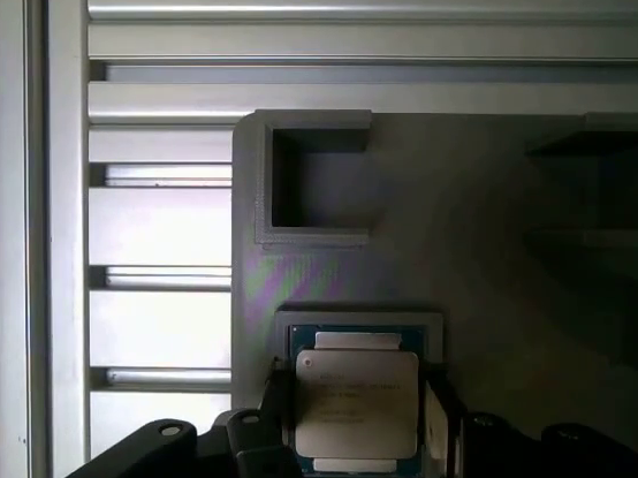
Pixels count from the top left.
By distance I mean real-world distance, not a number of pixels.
The segment joining pixel (x=53, y=461) and pixel (x=587, y=188) has a length of 23 cm.
Pixel (x=215, y=399) and pixel (x=371, y=244) are 8 cm apart.
Measured from the camera, pixel (x=212, y=81) is 17 cm away.
Relative to the camera, pixel (x=179, y=161) sits at a depth of 17 cm.
The vector from pixel (x=212, y=81) to pixel (x=120, y=180) has a length of 5 cm.
The camera is separated from pixel (x=371, y=244) by 17 cm.
